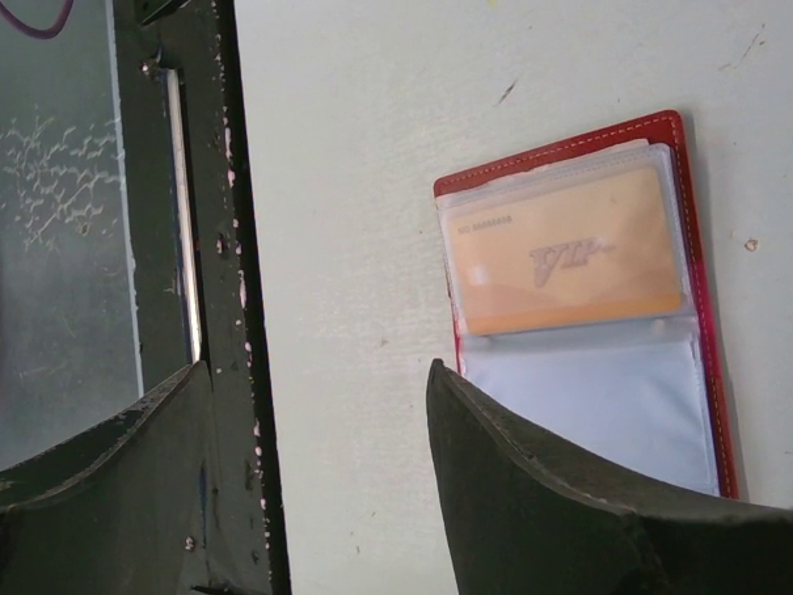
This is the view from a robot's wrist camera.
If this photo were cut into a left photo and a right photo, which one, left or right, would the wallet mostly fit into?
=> Right.
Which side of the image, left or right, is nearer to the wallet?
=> Right.
